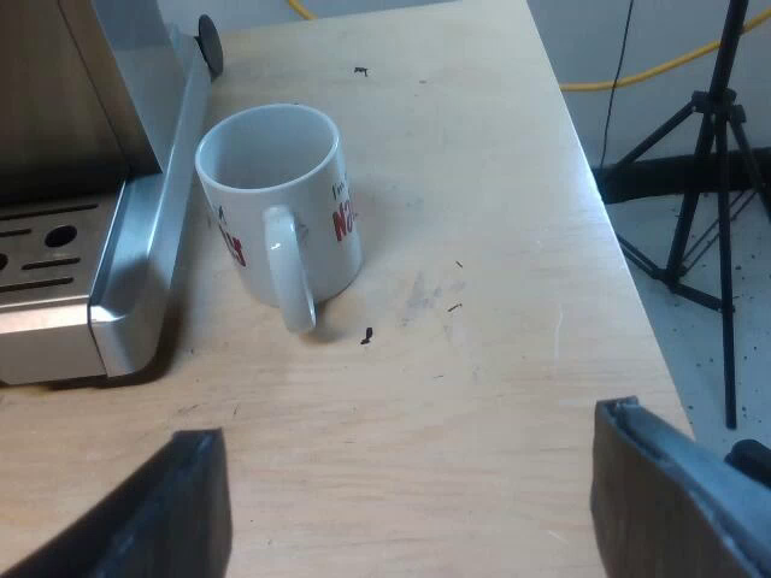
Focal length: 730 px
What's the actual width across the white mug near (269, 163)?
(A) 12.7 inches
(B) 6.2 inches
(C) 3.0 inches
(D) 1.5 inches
C
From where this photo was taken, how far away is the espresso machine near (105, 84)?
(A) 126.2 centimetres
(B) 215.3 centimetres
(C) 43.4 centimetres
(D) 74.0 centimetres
C
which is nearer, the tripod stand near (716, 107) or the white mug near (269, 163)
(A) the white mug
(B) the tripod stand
A
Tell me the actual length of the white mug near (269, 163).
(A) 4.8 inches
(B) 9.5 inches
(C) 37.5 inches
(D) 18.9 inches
A
